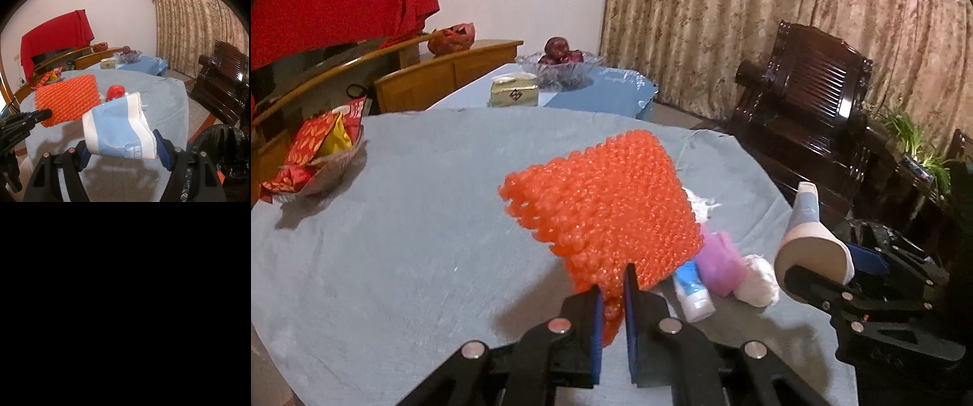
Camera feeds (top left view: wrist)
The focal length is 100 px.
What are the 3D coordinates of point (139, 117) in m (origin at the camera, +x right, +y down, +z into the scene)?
(0.018, 0.013, 0.113)

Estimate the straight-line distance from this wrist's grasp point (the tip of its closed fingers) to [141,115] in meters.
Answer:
0.035

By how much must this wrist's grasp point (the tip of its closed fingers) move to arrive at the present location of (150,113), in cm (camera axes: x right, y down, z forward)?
(7.8, -1.4, 15.6)

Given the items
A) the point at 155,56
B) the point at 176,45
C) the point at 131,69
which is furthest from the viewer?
the point at 155,56

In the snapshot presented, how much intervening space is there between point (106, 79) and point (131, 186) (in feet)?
1.631

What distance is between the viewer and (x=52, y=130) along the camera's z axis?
0.262 metres

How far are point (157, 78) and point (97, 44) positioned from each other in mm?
1280

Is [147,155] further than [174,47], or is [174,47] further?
[174,47]

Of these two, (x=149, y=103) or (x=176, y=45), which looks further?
(x=176, y=45)

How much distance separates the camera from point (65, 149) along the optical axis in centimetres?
20.9

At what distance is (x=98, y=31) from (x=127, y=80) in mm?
1565

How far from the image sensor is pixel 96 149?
3.17 inches

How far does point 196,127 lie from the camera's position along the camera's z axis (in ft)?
2.471

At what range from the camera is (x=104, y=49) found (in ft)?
4.203

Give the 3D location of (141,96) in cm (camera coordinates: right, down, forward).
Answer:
(6.5, -3.5, 35.7)

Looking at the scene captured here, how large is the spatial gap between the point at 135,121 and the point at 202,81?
49.15 inches

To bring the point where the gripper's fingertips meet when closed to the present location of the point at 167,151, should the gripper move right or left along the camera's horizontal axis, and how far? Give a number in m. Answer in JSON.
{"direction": "right", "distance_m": 0.037}

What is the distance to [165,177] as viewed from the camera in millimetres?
131

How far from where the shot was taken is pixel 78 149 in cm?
7.6

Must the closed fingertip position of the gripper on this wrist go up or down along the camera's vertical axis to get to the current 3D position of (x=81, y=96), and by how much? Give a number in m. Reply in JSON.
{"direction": "up", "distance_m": 0.055}

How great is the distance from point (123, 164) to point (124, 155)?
11.9 cm

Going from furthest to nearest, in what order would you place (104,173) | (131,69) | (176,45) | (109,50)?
1. (176,45)
2. (109,50)
3. (131,69)
4. (104,173)

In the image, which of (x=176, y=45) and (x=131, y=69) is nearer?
(x=131, y=69)

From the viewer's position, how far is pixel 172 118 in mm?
248

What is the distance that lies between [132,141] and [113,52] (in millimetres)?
1541

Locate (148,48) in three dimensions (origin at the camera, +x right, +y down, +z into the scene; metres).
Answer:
(0.624, -1.472, 2.043)

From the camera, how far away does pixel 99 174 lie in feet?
0.522
